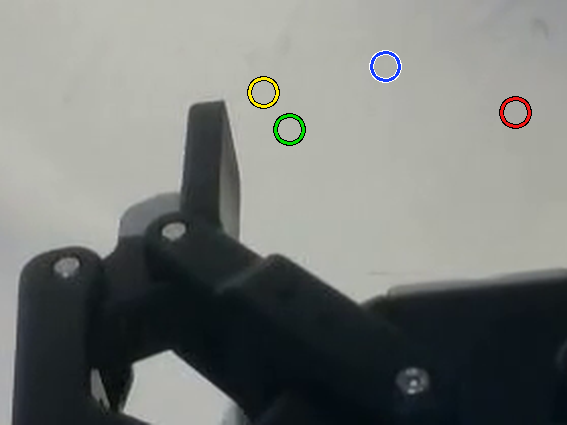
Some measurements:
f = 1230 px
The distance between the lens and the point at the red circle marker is 63.8 cm.
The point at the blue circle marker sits 60.0 cm from the camera.
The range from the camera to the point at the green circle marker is 60.8 cm.
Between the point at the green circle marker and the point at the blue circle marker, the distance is 5.5 cm.
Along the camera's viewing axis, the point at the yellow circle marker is 59.1 cm out.
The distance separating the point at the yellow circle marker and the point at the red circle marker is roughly 13.7 cm.
